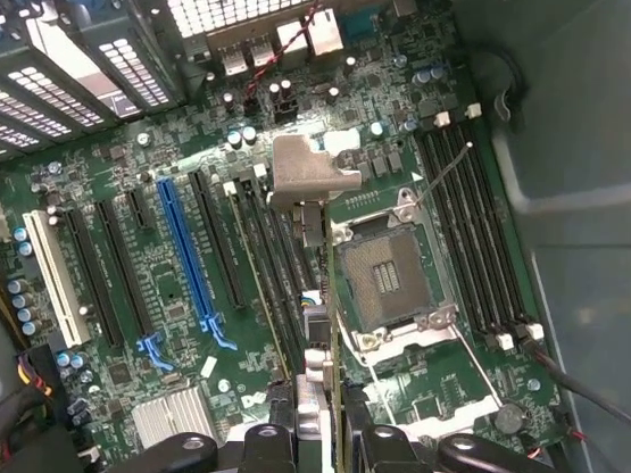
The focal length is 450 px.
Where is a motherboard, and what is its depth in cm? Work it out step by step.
Location: (156, 265)
Edges: (56, 356), (507, 211)
Size in pixels = √((507 − 56)² + (356 − 211)²) = 474 px
Real size ≈ 30.3 cm
Distance = focal length × real size ÷ size in pixels = 450 × 30.3 ÷ 474 = 28.8 cm
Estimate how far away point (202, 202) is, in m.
0.274
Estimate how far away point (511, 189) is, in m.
0.287
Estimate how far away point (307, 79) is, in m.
0.281
